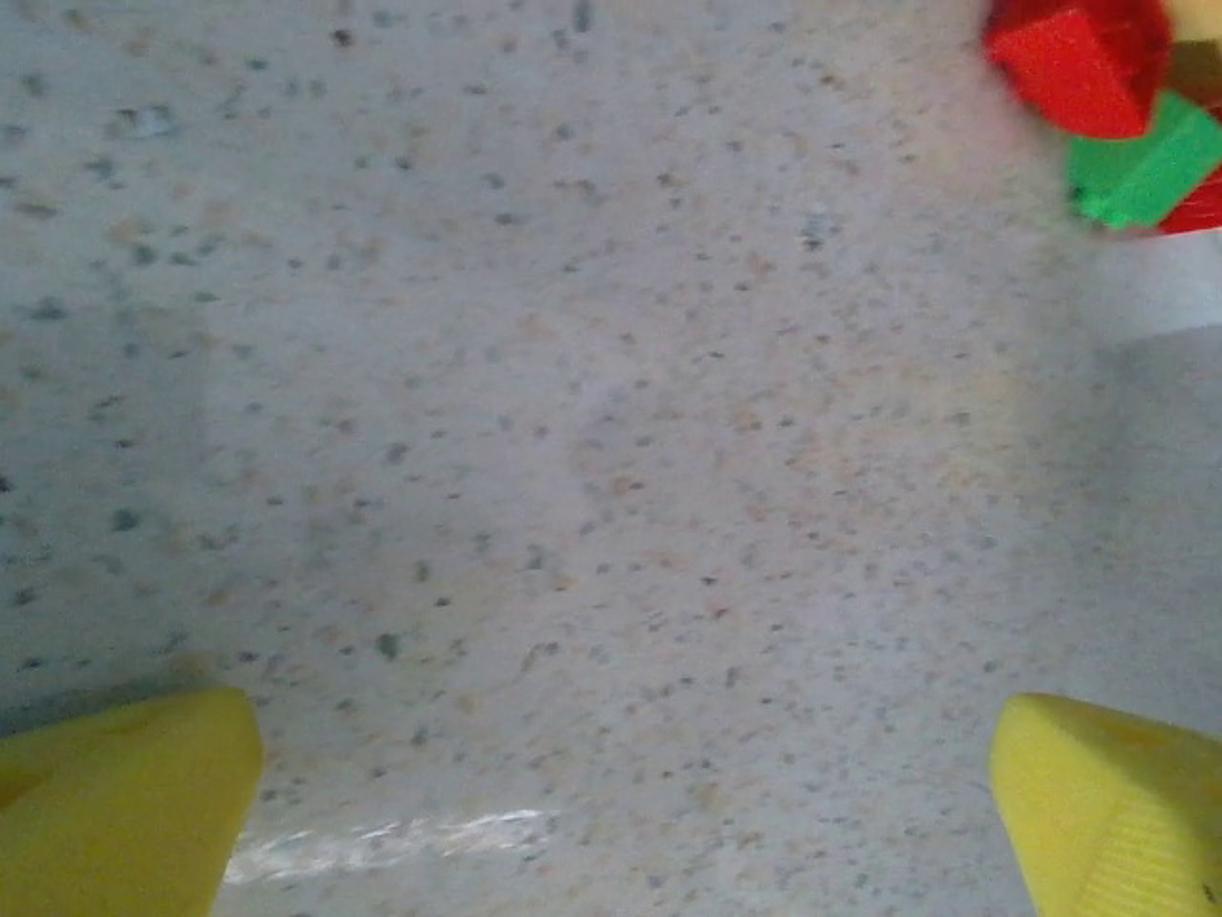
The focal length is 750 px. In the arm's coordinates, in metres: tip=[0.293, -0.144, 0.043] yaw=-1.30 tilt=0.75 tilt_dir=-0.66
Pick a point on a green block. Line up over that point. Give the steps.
Green block: pixel (1131, 182)
Going straight down, the gripper lands at: (496, 659)
Offset right in the picture ≈ 0.186 m
Offset up in the picture ≈ 0.105 m
Picture right, in the arm's axes = (cos(yaw), sin(yaw)) = (cos(-1.30), sin(-1.30)) = (0.267, -0.964)
Picture up, in the arm's axes = (-sin(yaw), cos(yaw)) = (0.964, 0.267)
Move = offset right · picture right + offset up · picture up = 0.186 · (0.267, -0.964) + 0.105 · (0.964, 0.267) = (0.151, -0.151) m
New position = tip + move = (0.293, -0.144) + (0.151, -0.151) = (0.444, -0.295) m
Length of the move = √(0.151² + (-0.151)²) = 0.214 m
Lined up before the move (within 0.02 m)? 0.214 ≥ 0.02, so no
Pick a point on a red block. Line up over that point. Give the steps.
Red block: pixel (1083, 58)
Going straight down, the gripper lands at: (496, 659)
Offset right in the picture ≈ 0.143 m
Offset up in the picture ≈ 0.125 m
Picture right, in the arm's axes = (cos(yaw), sin(yaw)) = (cos(-1.30), sin(-1.30)) = (0.267, -0.964)
Picture up, in the arm's axes = (-sin(yaw), cos(yaw)) = (0.964, 0.267)
Move = offset right · picture right + offset up · picture up = 0.143 · (0.267, -0.964) + 0.125 · (0.964, 0.267) = (0.159, -0.104) m
New position = tip + move = (0.293, -0.144) + (0.159, -0.104) = (0.452, -0.248) m
Length of the move = √(0.159² + (-0.104)²) = 0.190 m
Lined up before the move (within 0.02 m)? 0.190 ≥ 0.02, so no
